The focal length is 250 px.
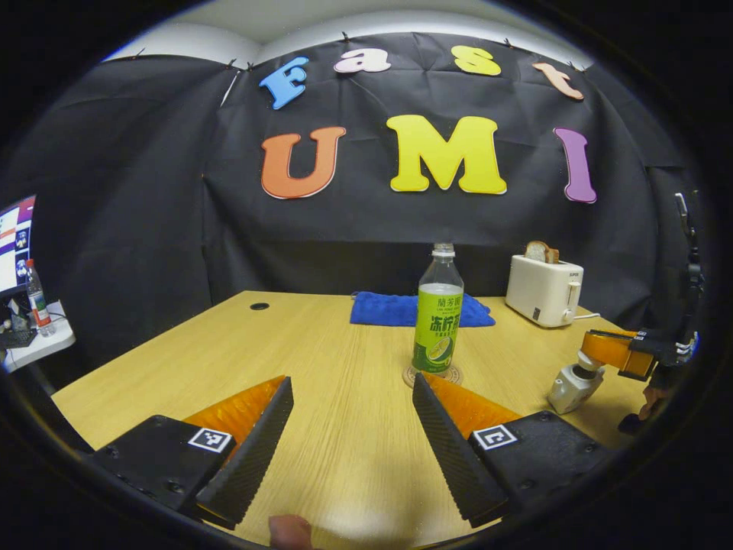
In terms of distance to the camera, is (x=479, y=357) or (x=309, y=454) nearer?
(x=309, y=454)

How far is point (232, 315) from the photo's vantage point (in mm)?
518

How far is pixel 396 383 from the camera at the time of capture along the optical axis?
0.301 meters

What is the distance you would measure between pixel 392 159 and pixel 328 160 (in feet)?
0.637

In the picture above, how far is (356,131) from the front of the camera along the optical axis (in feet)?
2.134

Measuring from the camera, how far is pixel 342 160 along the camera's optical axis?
66.4cm

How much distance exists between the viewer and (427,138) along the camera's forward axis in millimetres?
603

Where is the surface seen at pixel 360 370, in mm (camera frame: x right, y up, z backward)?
(-7, -159, -331)

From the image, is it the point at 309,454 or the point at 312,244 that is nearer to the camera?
the point at 309,454

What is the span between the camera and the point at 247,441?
66 millimetres

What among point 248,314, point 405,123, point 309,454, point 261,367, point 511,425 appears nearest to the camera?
point 511,425

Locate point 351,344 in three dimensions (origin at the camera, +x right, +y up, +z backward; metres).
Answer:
(-0.025, -0.140, -0.413)

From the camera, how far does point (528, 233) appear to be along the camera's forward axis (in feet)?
1.963

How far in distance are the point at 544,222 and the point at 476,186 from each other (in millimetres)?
255

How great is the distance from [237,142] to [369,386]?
945 mm

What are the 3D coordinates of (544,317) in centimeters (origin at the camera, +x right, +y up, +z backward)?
(39.7, -10.2, -42.9)

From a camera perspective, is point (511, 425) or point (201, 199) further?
point (201, 199)

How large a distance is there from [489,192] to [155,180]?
3.350 feet

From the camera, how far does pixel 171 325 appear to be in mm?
600

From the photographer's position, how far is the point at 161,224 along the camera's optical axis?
55.0cm

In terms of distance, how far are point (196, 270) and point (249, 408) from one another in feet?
2.604

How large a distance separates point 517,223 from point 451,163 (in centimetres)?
27.1

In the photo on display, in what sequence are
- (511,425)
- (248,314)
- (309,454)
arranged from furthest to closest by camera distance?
(248,314), (309,454), (511,425)
